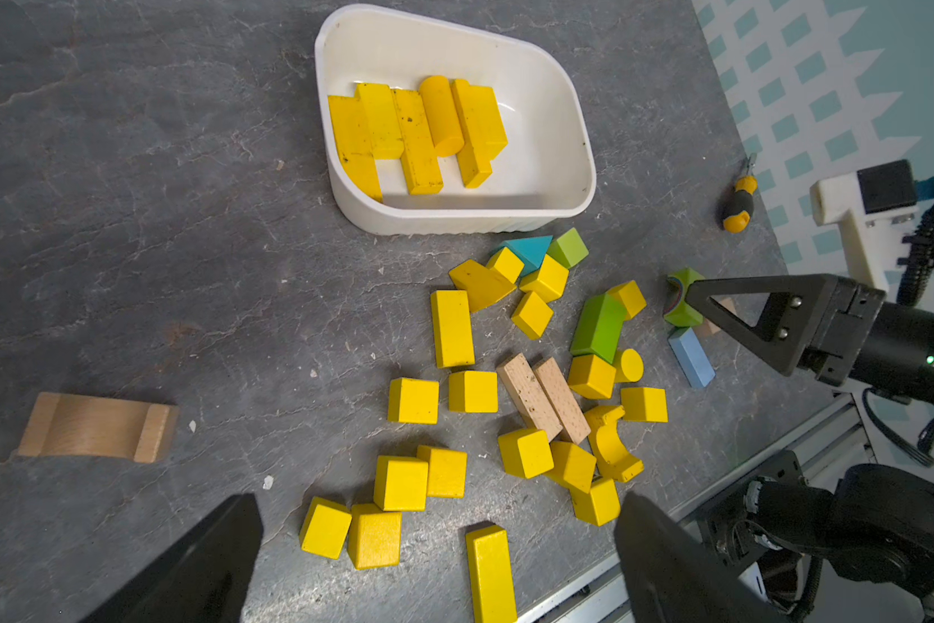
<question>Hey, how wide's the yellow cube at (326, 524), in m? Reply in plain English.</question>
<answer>The span of the yellow cube at (326, 524) from edge to edge is 0.028 m.</answer>
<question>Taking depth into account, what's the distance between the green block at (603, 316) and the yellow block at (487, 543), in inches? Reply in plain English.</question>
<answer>From the green block at (603, 316) to the yellow block at (487, 543) it is 8.6 in.</answer>
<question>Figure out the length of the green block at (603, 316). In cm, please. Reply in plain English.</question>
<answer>Measured along its longest side, the green block at (603, 316) is about 6.1 cm.</answer>
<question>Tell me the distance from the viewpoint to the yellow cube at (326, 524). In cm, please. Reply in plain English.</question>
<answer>The distance from the camera to the yellow cube at (326, 524) is 23.8 cm.</answer>
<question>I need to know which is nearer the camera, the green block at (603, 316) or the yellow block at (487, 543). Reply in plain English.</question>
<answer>The green block at (603, 316) and the yellow block at (487, 543) differ in depth, and the closer of them is the yellow block.</answer>
